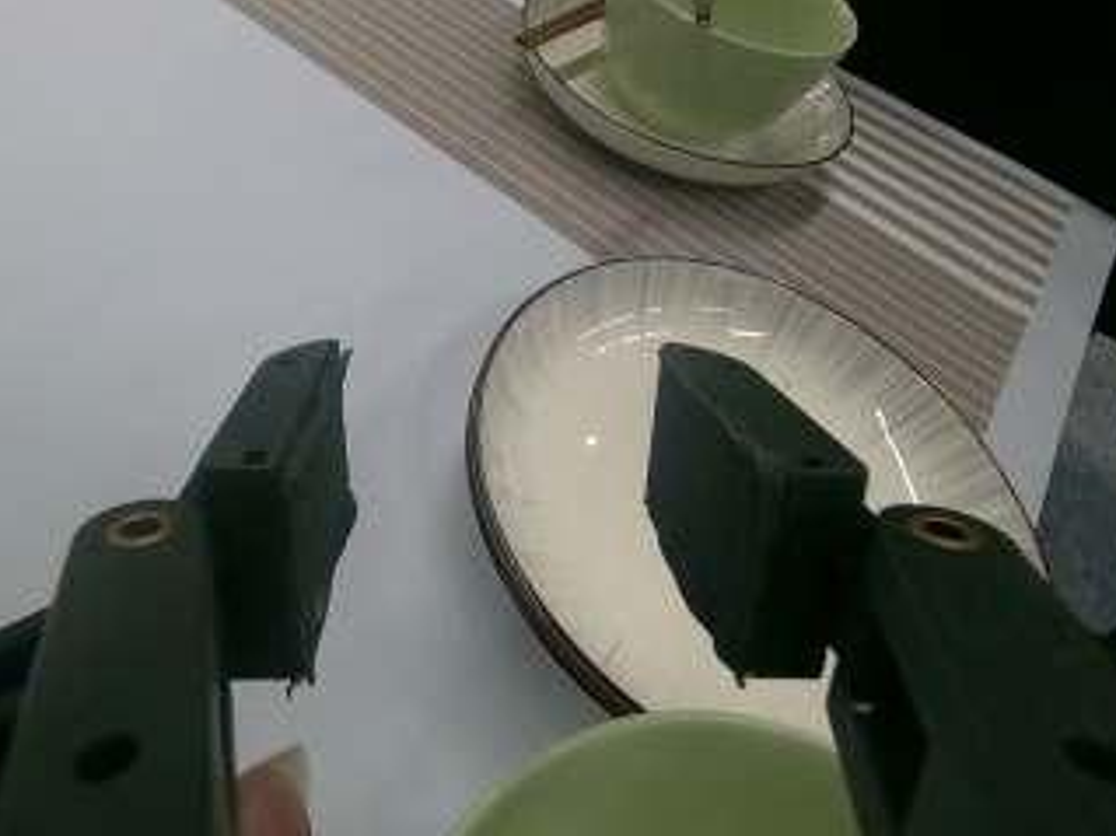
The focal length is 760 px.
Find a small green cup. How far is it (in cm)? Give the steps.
Pixel: (711, 75)
Edge pixels: (606, 69), (830, 69)
Apparent size = 830 - 606 = 224 px
True size ≈ 10.1 cm
Distance = focal length · true size / apparent size = 760 · 10.1 / 224 = 34.3 cm
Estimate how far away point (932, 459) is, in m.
0.259
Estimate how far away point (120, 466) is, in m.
0.224
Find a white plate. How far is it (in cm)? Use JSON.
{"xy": [568, 383], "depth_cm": 25.7}
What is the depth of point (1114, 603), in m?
1.143
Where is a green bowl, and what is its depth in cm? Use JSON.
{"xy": [694, 774], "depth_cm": 13.2}
